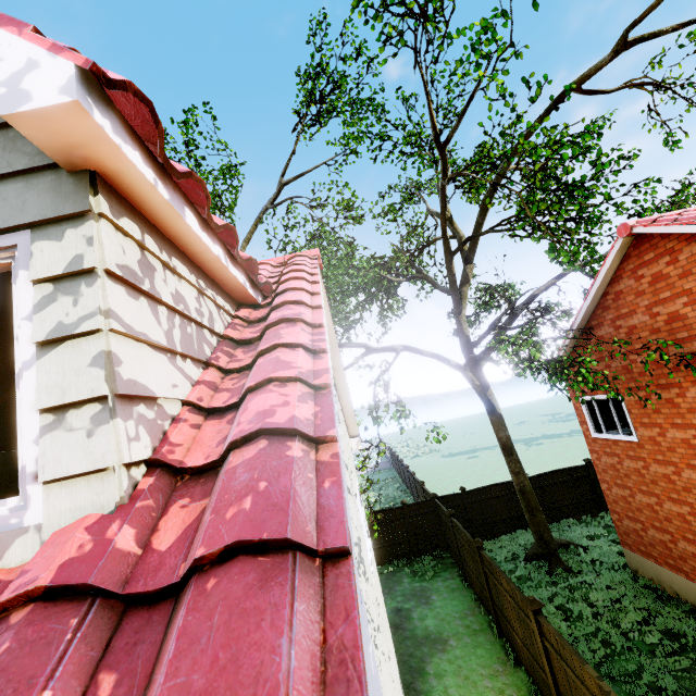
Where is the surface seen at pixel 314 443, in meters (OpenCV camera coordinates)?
(-0.13, 0.38, 1.41)

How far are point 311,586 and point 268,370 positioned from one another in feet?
3.67

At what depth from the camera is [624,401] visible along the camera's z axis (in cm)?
1019

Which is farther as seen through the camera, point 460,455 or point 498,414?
point 460,455

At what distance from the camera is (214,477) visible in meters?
1.34

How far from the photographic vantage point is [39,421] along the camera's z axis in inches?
49.0

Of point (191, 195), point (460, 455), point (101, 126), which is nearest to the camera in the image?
point (101, 126)

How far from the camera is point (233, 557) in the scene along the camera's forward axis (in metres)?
0.93

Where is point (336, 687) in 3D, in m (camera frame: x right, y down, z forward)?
(-0.02, 0.69, 0.71)

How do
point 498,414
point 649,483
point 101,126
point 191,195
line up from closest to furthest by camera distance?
1. point 101,126
2. point 191,195
3. point 649,483
4. point 498,414

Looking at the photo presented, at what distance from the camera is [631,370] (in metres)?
9.70

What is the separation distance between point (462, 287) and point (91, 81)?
45.1 feet

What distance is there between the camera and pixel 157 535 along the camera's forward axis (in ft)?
3.72

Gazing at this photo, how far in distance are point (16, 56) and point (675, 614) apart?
15030mm

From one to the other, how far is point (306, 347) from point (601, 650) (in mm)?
11772

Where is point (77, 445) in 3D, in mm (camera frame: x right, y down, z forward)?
(-944, 340, 1216)

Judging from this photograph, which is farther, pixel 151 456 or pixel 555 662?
pixel 555 662

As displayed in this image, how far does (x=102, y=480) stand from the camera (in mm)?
1199

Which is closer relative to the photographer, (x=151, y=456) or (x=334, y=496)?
(x=334, y=496)

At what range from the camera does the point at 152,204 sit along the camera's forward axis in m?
1.72

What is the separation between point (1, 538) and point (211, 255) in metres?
1.70

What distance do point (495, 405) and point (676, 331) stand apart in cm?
645

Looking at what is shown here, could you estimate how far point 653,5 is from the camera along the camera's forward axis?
819cm
